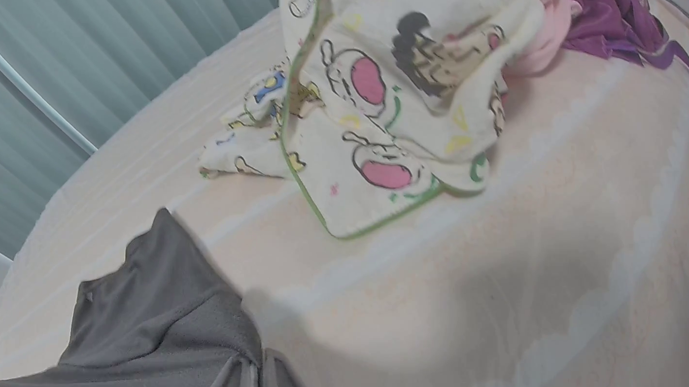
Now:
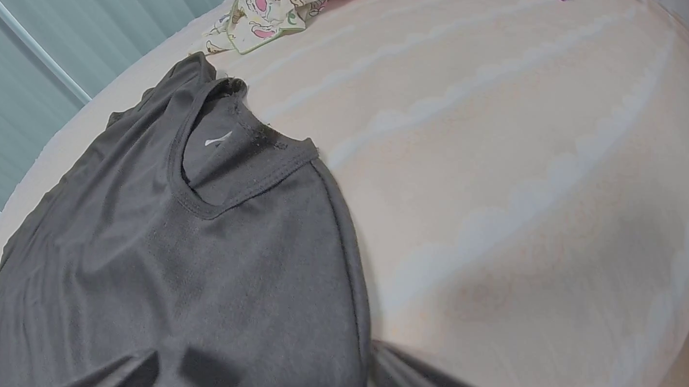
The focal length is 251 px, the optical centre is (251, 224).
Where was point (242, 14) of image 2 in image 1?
[313, 98]
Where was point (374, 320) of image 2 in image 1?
out of view
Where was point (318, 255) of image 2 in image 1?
out of view
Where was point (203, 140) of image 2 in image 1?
out of view
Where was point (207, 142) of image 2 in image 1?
out of view
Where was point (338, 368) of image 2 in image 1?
out of view
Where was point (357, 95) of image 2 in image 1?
out of view
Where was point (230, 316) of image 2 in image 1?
out of view
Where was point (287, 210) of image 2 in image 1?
out of view
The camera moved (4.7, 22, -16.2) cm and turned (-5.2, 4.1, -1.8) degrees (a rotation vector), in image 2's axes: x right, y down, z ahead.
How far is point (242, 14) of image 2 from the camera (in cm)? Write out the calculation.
Match in image 1: (313, 98)
Lens distortion: too large to triangulate
Depth: about 31.4 cm
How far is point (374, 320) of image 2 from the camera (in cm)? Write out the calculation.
Match in image 1: out of view, so can't triangulate
Depth: about 8.2 cm
